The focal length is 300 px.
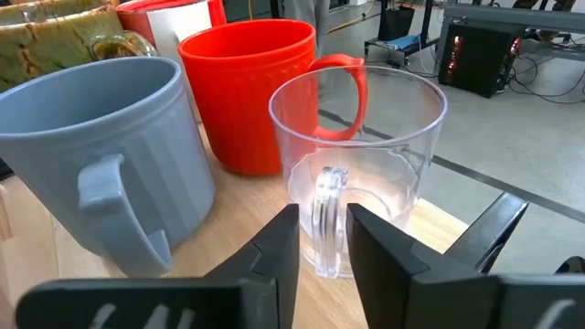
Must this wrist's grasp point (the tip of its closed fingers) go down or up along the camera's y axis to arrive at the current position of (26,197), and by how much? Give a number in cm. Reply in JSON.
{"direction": "down", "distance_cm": 3.3}

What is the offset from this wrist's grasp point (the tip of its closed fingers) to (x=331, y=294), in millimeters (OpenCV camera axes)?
(6, 45, 36)

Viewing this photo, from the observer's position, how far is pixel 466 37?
93.12 inches

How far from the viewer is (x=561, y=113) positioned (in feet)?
6.713

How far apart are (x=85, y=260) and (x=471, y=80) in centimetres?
283.5

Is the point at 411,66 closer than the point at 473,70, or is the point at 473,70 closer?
the point at 473,70

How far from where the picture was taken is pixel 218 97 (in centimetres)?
16.9

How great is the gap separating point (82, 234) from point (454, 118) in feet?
7.661

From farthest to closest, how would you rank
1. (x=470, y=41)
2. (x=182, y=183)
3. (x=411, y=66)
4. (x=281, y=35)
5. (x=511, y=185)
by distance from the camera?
(x=411, y=66)
(x=470, y=41)
(x=511, y=185)
(x=281, y=35)
(x=182, y=183)

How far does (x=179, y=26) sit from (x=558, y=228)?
5.511 ft

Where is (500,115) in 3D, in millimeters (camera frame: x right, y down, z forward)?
(1436, -353, 2086)

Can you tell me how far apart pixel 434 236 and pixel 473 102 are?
250.4 cm

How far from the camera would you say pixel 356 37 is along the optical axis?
12.545ft

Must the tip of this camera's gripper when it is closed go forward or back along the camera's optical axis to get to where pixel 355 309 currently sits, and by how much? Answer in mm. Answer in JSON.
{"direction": "forward", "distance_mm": 30}

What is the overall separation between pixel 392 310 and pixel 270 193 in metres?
0.143

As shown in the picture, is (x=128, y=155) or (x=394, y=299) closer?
(x=394, y=299)

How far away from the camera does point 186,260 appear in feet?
0.547

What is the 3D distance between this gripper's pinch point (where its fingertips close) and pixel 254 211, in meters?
0.093

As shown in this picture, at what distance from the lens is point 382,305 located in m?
0.072

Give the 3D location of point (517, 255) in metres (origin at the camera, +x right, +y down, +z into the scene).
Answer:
(0.906, 0.372, 1.211)

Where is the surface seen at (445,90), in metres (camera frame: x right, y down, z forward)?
(1.238, -0.632, 2.476)

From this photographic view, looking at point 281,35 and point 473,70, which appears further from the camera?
point 473,70

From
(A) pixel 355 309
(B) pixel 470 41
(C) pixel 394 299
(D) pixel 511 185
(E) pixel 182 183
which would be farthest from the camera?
(B) pixel 470 41

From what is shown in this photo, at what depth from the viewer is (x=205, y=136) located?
0.268m

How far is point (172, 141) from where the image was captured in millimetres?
147

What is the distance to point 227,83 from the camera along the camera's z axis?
0.162 m

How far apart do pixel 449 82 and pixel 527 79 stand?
0.620m
